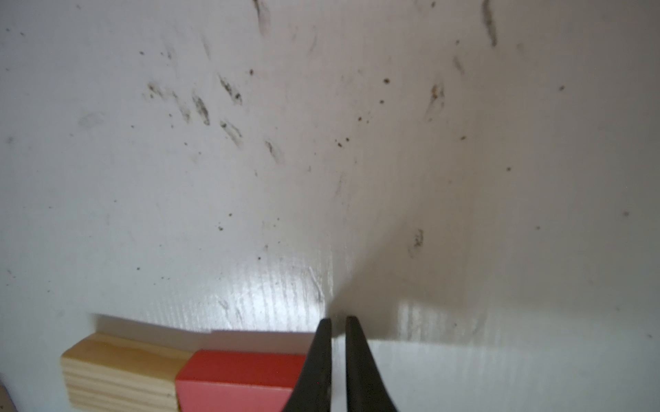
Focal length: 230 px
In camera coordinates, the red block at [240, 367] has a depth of 10 cm.
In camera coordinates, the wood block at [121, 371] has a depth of 10 cm.
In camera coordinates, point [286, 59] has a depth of 8 cm.
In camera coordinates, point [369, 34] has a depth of 8 cm.
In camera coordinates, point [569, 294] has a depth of 9 cm.
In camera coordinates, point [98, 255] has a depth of 11 cm.
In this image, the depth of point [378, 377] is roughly 7 cm.
